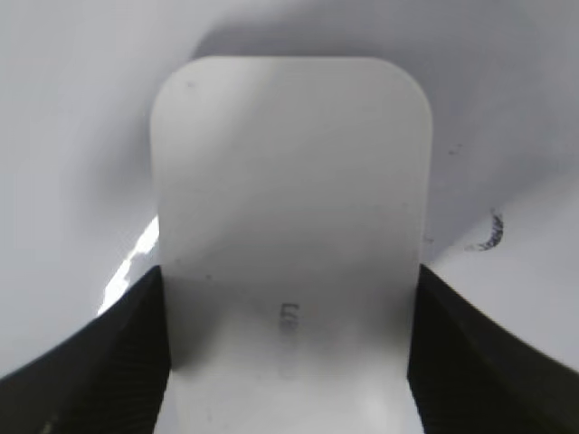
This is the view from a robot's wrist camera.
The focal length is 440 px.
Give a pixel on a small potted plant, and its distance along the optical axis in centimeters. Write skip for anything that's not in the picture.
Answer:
skip
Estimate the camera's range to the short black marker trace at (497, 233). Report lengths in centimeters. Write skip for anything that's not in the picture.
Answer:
14.3
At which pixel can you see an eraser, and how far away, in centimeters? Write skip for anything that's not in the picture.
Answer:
(289, 163), 9.7 centimeters
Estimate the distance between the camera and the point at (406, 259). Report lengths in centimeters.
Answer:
10.2
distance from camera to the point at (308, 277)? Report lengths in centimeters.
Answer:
10.3
